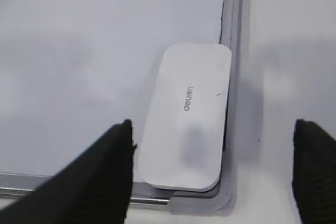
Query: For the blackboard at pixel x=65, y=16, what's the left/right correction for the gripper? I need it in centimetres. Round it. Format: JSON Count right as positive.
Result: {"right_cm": -15}
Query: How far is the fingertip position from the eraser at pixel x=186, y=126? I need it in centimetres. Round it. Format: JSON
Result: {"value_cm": 16}
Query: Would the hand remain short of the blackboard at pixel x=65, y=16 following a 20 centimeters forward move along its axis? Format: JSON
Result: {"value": true}
